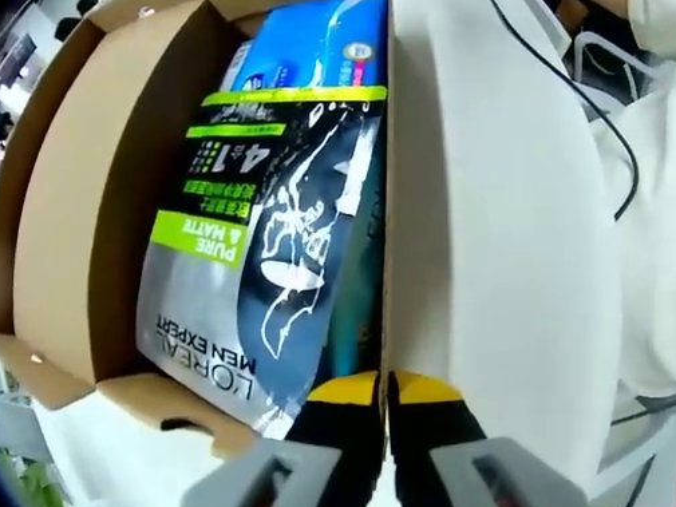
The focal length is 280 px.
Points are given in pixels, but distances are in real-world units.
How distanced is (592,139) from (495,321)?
0.17m

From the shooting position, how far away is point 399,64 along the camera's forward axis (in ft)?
0.62

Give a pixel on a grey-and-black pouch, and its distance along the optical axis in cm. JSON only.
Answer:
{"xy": [260, 260], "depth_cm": 11.2}

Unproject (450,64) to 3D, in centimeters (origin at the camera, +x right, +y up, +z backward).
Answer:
(8.7, 15.6, -18.1)

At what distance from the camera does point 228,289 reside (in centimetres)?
11.3

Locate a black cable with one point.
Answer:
(561,74)

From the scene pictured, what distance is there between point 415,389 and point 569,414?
0.15 meters

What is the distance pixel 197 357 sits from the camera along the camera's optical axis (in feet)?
0.37

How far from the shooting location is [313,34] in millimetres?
139

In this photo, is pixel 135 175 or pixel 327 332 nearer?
pixel 327 332

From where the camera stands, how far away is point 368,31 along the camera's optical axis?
0.434ft

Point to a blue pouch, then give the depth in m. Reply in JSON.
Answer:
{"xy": [320, 46], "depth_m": 0.135}

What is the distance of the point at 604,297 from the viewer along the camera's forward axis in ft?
0.42

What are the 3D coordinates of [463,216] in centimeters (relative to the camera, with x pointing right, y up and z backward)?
(7.7, 2.3, -16.1)

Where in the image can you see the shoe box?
(71,213)

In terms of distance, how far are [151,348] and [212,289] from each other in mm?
56

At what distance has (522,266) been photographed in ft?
0.48

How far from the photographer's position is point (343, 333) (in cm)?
10.5

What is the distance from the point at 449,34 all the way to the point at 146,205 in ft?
0.92

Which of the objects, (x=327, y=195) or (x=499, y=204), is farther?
(x=499, y=204)

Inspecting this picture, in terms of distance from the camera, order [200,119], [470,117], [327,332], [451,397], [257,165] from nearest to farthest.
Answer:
[451,397] < [327,332] < [257,165] < [200,119] < [470,117]
